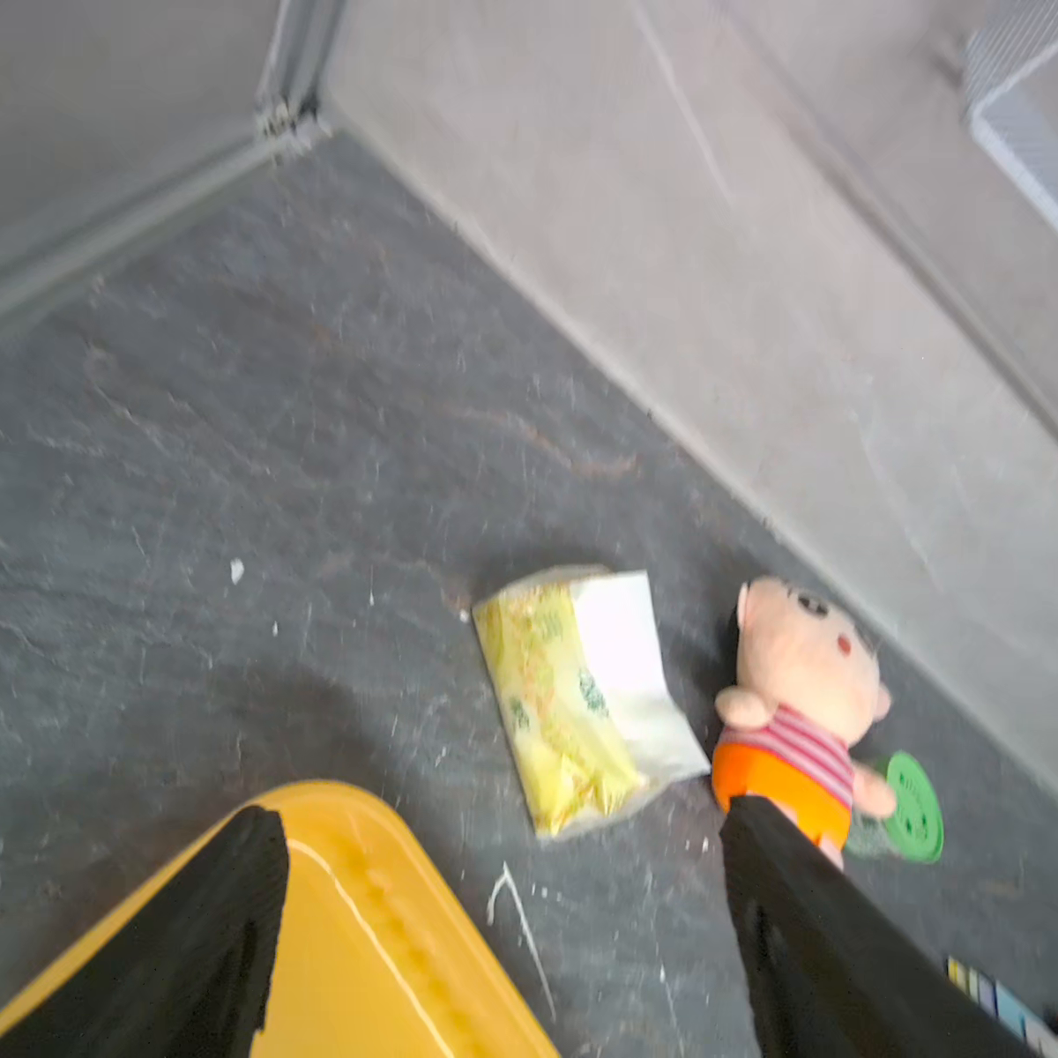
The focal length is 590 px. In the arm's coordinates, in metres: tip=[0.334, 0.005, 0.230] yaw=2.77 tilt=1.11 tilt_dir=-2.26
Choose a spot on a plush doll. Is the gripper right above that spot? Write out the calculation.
Plush doll: at (808, 699)
Where the gripper would land: (234, 873)
Error right in the picture ≈ 0.324 m
Error up in the picture ≈ 0.096 m
Picture right, in the arm's axes = (cos(yaw), sin(yaw)) = (cos(2.77), sin(2.77)) = (-0.932, 0.363)
Picture up, in the arm's axes = (-sin(yaw), cos(yaw)) = (-0.363, -0.932)
Move = error right · picture right + error up · picture up = 0.324 · (-0.932, 0.363) + 0.096 · (-0.363, -0.932) = (-0.337, 0.028) m
Goal = tip + move = (0.334, 0.005) + (-0.337, 0.028) = (-0.003, 0.033) m
Length of the move = √((-0.337)² + 0.028²) = 0.338 m
Lined up (within 0.02 m)? 0.338 ≥ 0.02, so no
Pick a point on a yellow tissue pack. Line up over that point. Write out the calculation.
Yellow tissue pack: at (597, 729)
Where the gripper would land: (234, 873)
Error right in the picture ≈ 0.161 m
Error up in the picture ≈ 0.064 m
Picture right, in the arm's axes = (cos(yaw), sin(yaw)) = (cos(2.77), sin(2.77)) = (-0.932, 0.363)
Picture up, in the arm's axes = (-sin(yaw), cos(yaw)) = (-0.363, -0.932)
Move = error right · picture right + error up · picture up = 0.161 · (-0.932, 0.363) + 0.064 · (-0.363, -0.932) = (-0.173, -0.001) m
Goal = tip + move = (0.334, 0.005) + (-0.173, -0.001) = (0.161, 0.004) m
Length of the move = √((-0.173)² + (-0.001)²) = 0.173 m
Lined up before moving (within 0.02 m)? 0.173 ≥ 0.02, so no
